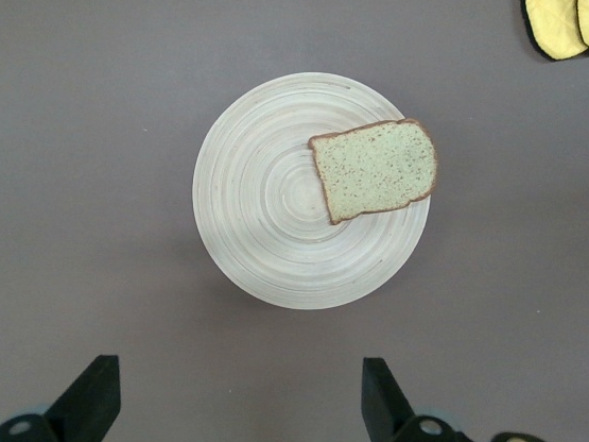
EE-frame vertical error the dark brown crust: Up: 13.8 cm
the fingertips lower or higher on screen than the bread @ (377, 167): Lower
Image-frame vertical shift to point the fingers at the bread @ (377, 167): Up
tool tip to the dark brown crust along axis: 32.6 cm
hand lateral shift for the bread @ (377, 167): Right: 14.1 cm
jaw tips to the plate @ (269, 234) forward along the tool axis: 38.3 cm
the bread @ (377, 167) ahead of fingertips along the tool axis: 34.3 cm
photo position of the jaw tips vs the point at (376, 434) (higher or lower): Higher
